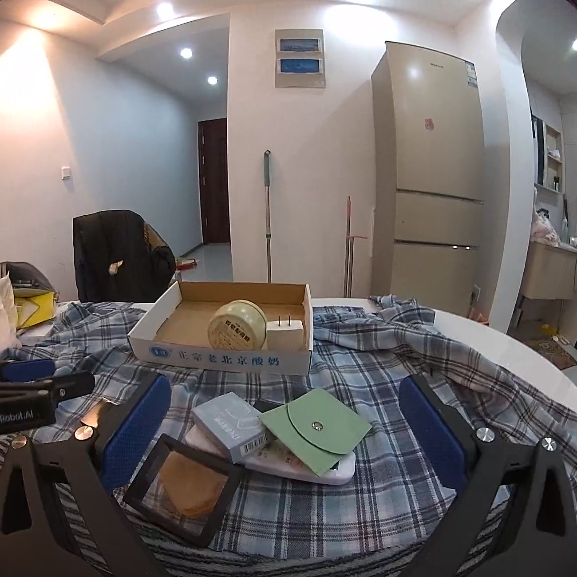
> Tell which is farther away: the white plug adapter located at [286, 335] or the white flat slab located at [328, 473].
white plug adapter
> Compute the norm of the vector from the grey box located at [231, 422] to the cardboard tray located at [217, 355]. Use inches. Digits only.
4.7
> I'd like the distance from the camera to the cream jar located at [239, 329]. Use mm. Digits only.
317
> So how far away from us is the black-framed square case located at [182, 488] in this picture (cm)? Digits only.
15.7
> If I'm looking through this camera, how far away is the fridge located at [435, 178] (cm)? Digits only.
107.2
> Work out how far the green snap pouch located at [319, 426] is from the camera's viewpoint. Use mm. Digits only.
209
